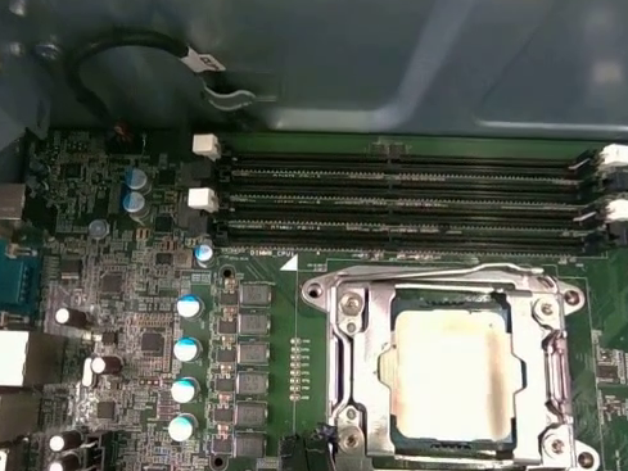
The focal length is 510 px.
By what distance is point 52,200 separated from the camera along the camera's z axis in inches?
7.52

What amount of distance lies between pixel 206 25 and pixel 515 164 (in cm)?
12.7

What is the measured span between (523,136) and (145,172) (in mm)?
150

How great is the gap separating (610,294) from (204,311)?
151 mm

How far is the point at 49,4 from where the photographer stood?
0.433ft

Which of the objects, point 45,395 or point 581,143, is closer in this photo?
point 45,395

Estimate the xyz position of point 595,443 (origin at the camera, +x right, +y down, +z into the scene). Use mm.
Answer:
(99, 73, 182)

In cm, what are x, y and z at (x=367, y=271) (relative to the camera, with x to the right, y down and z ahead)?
(2.0, 1.3, 19.0)

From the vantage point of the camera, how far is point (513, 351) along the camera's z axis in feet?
0.594

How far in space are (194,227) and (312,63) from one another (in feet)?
0.221

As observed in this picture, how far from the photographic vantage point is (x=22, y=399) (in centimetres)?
15.9

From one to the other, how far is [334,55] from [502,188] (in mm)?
84

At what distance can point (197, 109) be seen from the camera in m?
0.188

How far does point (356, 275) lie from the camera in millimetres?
189

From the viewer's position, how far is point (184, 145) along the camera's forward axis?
200 mm

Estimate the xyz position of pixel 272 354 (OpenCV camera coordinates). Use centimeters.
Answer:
(-1.5, 4.3, 18.2)

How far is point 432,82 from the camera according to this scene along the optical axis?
0.176m

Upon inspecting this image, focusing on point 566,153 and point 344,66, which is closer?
point 344,66

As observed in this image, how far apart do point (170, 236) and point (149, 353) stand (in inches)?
1.74

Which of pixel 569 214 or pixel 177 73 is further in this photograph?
pixel 569 214

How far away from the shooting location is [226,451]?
17.2 cm
